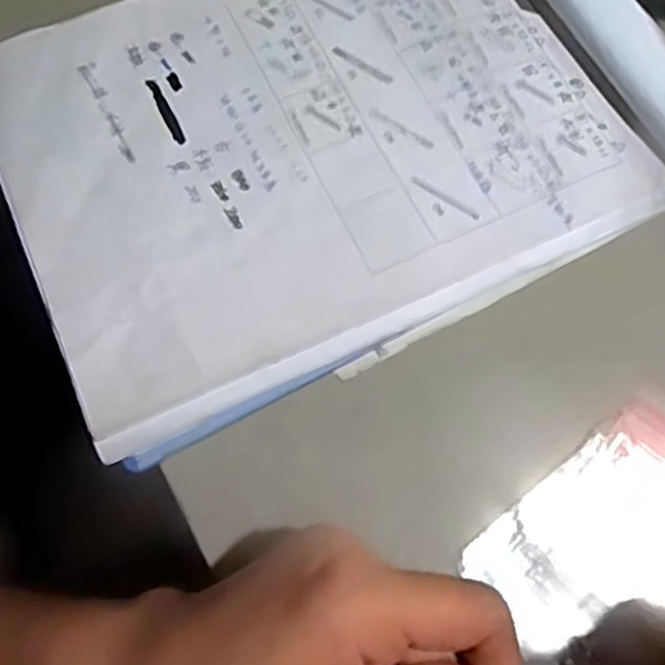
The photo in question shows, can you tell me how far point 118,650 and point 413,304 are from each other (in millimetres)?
172

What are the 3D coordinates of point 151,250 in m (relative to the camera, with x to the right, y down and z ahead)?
(-0.082, -0.038, 0.338)

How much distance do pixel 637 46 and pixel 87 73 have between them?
26.6 centimetres

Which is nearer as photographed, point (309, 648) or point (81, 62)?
point (309, 648)

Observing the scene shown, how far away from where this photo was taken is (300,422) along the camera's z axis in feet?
1.073

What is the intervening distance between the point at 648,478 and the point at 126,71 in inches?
11.76

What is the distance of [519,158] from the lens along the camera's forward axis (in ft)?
1.144

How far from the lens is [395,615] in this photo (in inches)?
9.04

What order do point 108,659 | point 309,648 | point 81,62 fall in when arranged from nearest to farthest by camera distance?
point 309,648 → point 108,659 → point 81,62

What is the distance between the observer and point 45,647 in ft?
0.921

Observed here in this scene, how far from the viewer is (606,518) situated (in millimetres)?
304

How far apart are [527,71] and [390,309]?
142mm

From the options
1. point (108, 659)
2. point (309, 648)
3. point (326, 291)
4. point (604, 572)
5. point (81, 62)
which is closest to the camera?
point (309, 648)

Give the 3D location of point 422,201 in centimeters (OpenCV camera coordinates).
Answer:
(4.1, -6.1, 34.4)

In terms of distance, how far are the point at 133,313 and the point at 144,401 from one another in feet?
0.133

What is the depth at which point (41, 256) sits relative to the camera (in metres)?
0.333

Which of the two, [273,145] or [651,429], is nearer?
[651,429]

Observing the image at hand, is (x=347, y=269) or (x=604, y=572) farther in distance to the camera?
(x=347, y=269)

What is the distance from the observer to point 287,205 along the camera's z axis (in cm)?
34.6

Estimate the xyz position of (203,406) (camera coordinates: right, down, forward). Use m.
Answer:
(-0.053, 0.030, 0.315)

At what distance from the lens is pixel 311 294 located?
0.330 m

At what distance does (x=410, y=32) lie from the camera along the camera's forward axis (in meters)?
0.371

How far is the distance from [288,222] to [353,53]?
98mm
